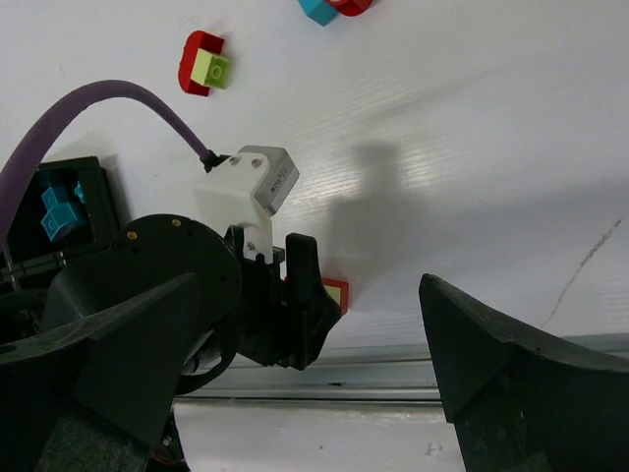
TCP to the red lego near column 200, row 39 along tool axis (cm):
31
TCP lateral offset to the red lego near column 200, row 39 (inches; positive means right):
-5
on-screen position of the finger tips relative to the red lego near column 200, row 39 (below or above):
below
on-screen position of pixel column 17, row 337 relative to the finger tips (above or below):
below
